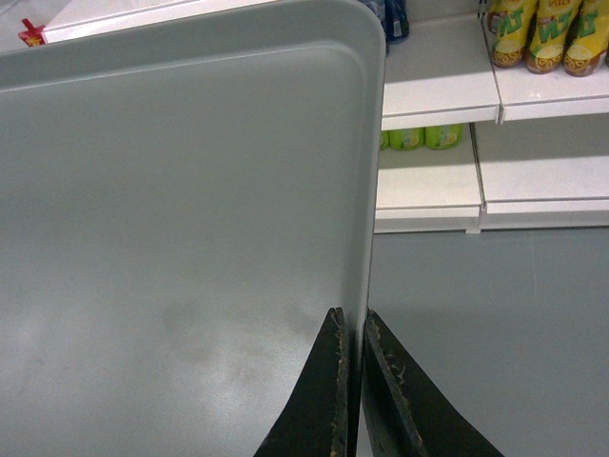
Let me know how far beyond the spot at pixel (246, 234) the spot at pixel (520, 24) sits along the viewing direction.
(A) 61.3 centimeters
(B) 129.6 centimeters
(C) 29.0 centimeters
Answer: A
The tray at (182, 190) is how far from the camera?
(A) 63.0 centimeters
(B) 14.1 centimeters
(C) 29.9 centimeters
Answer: B
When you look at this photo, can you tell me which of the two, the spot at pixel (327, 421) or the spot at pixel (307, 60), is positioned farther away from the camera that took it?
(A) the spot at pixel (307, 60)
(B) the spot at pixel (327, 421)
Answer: A
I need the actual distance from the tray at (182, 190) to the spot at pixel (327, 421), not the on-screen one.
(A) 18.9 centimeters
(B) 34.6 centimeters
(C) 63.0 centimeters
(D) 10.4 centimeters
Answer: D
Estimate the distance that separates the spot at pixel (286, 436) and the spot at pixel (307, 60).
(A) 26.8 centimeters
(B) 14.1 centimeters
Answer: B
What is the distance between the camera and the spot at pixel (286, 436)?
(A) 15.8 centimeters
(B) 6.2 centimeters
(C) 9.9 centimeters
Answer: B
